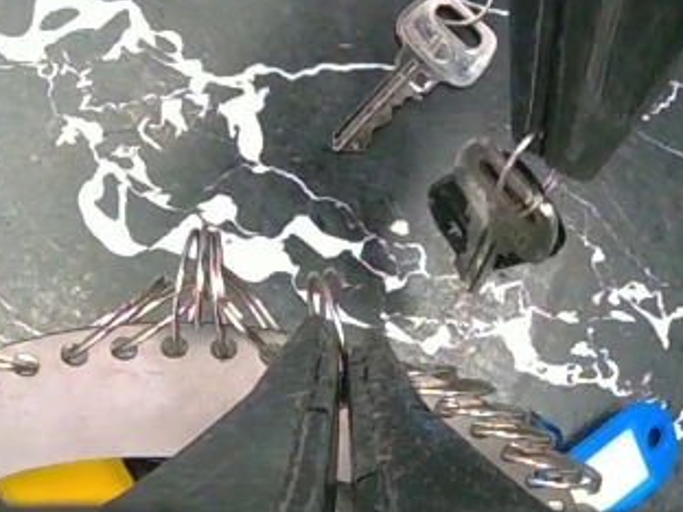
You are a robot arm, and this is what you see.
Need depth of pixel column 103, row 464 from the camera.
Around 16 cm
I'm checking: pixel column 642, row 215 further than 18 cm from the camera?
Yes
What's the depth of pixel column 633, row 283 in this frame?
Around 24 cm
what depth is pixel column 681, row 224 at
Around 24 cm
